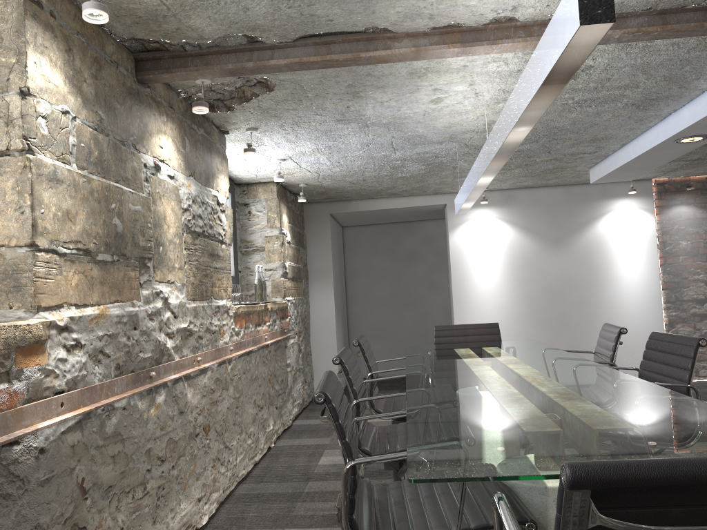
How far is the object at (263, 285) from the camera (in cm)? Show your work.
Edge pixels: (262, 265), (264, 301)
Actual span ~ 28.8 cm
Span in the image = sqrt((264 - 262)**2 + (301 - 265)**2) = 36 px
Focal length ~ 610 px
Distance = focal length * actual span / span in the image = 610 * 28.8 / 36 = 488.0 cm
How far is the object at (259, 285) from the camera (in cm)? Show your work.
Edge pixels: (259, 264), (261, 302)
Actual span ~ 29.8 cm
Span in the image = sqrt((261 - 259)**2 + (302 - 264)**2) = 38 px
Distance = focal length * actual span / span in the image = 610 * 29.8 / 38 = 478.4 cm
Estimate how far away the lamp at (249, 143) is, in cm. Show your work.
Edge pixels: (252, 126), (249, 154)
Actual span ~ 16.8 cm
Span in the image = sqrt((252 - 249)**2 + (154 - 126)**2) = 28 px
Distance = focal length * actual span / span in the image = 610 * 16.8 / 28 = 366.0 cm
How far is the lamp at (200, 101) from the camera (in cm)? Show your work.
Edge pixels: (201, 79), (200, 114)
Actual span ~ 16.6 cm
Span in the image = sqrt((201 - 200)**2 + (114 - 79)**2) = 35 px
Distance = focal length * actual span / span in the image = 610 * 16.6 / 35 = 289.3 cm
